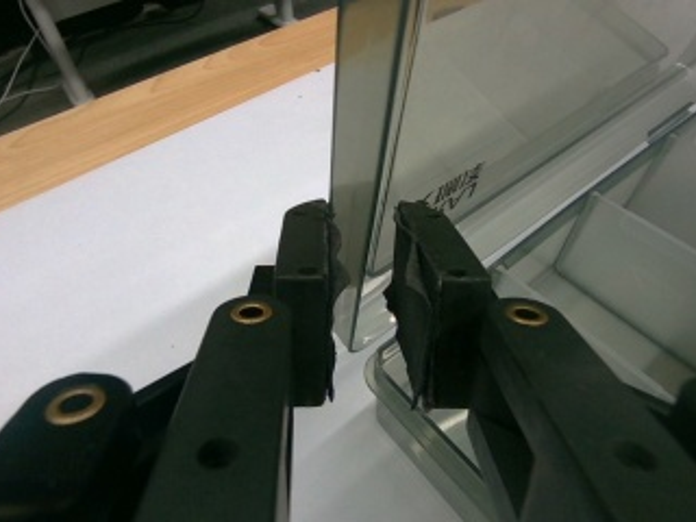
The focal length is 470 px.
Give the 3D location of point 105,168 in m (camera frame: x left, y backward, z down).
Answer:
(0.124, -0.235, -0.047)

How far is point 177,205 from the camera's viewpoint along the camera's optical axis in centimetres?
21.7

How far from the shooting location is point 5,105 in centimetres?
145.0

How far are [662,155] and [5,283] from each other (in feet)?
0.881

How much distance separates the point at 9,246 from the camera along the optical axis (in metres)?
0.203

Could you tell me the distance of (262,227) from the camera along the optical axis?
0.208 m

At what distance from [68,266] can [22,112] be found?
1.597m

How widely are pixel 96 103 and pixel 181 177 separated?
13.2 centimetres

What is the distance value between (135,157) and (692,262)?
240 mm

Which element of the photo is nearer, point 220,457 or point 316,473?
point 220,457

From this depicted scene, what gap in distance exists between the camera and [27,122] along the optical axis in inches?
54.73

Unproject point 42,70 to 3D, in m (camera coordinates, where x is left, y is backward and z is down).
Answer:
(1.045, -1.551, -0.651)

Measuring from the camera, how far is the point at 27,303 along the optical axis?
184 mm

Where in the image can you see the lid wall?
[375, 107]

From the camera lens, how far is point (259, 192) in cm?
22.2

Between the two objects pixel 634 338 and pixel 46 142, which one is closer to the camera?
pixel 634 338

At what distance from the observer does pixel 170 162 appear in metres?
0.237

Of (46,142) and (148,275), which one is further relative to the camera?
(46,142)
